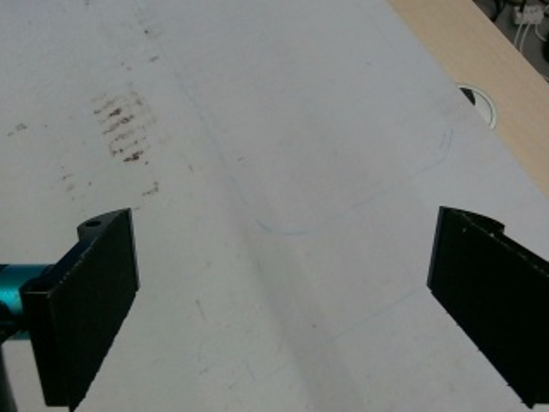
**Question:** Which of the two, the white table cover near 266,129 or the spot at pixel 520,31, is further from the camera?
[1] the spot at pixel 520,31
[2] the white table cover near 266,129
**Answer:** 1

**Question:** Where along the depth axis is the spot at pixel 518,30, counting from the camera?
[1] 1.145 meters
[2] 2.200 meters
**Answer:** 1

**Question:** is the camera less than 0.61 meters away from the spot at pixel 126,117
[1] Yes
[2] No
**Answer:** 1

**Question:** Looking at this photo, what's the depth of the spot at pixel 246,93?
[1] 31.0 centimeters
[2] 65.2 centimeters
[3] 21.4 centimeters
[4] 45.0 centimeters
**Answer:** 1

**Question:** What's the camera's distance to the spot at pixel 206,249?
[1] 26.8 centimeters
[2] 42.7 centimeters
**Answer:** 1

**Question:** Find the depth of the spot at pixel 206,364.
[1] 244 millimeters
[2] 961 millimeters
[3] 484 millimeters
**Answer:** 1

